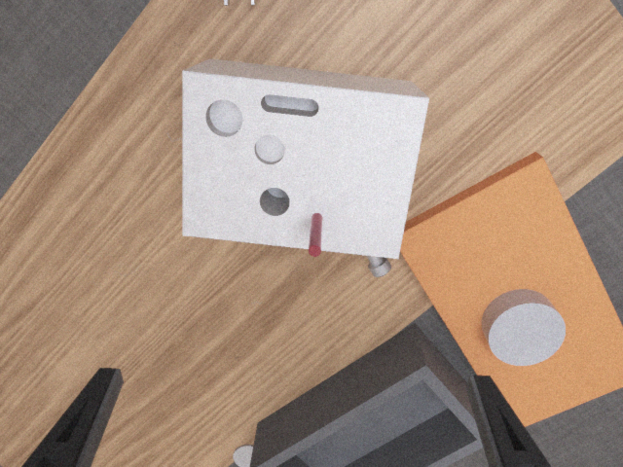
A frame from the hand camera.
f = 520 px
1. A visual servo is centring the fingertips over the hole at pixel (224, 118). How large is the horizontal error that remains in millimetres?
60
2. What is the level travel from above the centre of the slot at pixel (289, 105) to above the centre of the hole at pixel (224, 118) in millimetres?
29
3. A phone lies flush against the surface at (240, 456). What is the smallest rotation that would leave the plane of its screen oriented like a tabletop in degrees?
0
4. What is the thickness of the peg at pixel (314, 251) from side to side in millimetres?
5
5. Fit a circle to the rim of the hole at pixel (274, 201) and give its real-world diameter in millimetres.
14
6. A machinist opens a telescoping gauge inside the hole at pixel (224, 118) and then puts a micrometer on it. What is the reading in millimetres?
16
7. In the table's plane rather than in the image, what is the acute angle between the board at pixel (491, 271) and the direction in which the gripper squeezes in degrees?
57
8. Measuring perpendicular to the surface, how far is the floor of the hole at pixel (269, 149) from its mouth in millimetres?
4
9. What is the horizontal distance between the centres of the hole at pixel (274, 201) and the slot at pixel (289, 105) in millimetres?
45
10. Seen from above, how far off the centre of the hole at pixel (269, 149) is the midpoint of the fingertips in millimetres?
38
